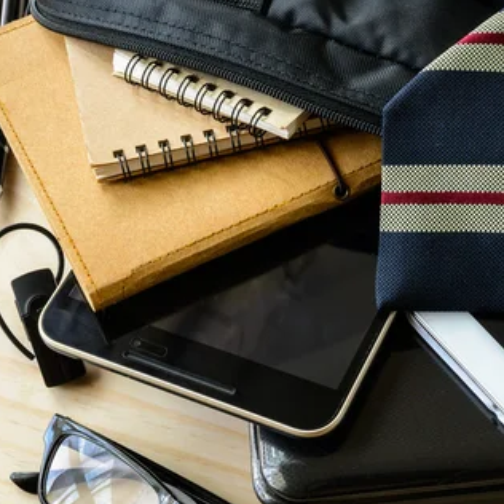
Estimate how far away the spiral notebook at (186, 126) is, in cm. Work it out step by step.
Endpoints: (91, 167), (325, 121)
Real span ≈ 13.7 cm
Span in the image = √((325 − 91)² + (167 − 121)²) = 238 px
Focal length ≈ 1030 px
Distance = focal length × real span / span in the image = 1030 × 13.7 / 238 = 59.3 cm
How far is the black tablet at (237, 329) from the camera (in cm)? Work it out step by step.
Endpoints: (38, 332), (378, 237)
Real span ≈ 20.0 cm
Span in the image = √((378 − 38)² + (332 − 237)²) = 353 px
Distance = focal length × real span / span in the image = 1030 × 20.0 / 353 = 58.4 cm
